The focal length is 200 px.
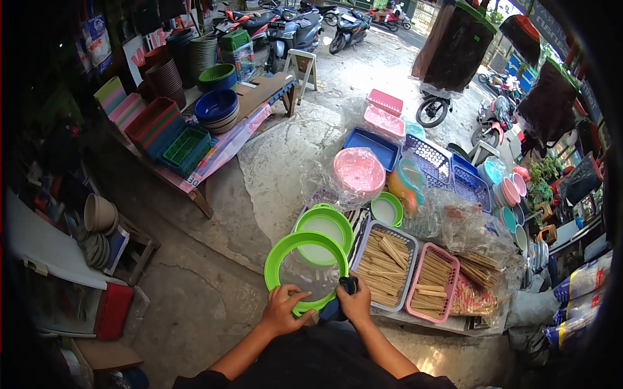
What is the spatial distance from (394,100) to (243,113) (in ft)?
4.026

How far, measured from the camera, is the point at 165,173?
107.5cm

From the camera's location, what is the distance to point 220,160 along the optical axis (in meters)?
1.265

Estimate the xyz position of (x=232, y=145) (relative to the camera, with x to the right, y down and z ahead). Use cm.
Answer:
(-57.0, -36.5, 131.0)

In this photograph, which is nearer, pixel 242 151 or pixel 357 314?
pixel 357 314

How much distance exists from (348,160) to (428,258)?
2.344ft

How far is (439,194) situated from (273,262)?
102.8cm

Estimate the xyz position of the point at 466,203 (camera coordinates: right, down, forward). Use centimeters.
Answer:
(85.5, 3.6, 87.3)

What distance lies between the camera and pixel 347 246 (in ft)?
2.423

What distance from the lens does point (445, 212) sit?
3.114 feet

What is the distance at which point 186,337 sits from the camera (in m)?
0.956

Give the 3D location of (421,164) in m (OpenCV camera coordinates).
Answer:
(0.853, -0.256, 1.395)

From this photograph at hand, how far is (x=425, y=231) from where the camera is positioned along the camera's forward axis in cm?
100.2

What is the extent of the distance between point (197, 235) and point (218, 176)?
517 mm

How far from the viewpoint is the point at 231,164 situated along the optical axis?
5.278 ft

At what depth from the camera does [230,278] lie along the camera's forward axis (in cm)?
126.2

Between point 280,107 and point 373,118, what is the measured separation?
1.214 m

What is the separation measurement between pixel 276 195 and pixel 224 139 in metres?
0.605

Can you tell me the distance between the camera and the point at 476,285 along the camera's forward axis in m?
0.791

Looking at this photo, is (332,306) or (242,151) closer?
(332,306)

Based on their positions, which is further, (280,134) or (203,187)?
(280,134)

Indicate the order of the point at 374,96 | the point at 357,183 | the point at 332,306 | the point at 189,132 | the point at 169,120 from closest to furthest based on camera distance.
the point at 332,306 < the point at 357,183 < the point at 169,120 < the point at 189,132 < the point at 374,96

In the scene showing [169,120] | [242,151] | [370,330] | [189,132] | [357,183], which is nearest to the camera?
[370,330]
